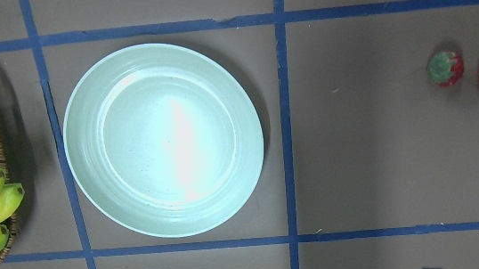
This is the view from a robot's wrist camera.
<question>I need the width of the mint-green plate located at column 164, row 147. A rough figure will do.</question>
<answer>20 cm</answer>
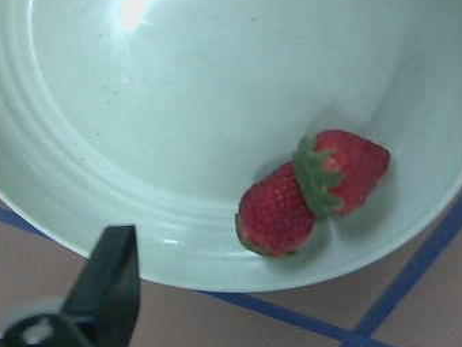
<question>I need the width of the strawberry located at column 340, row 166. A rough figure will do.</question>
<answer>3 cm</answer>
